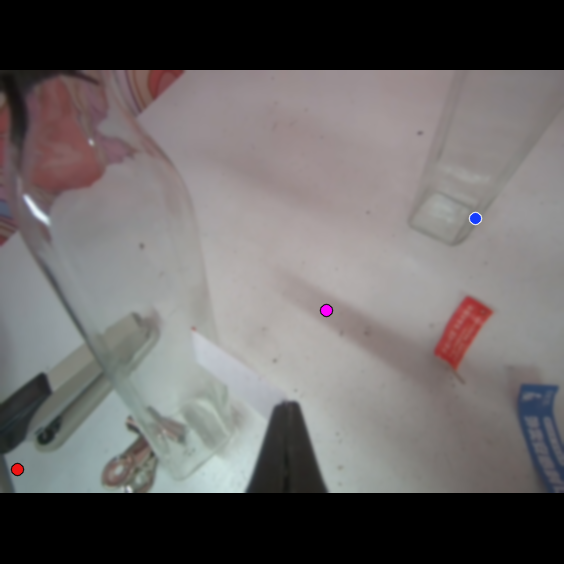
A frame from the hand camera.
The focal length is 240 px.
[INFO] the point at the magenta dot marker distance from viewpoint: 232 millimetres
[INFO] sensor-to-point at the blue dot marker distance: 207 millimetres
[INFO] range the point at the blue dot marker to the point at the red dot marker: 502 millimetres
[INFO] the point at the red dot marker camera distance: 250 millimetres
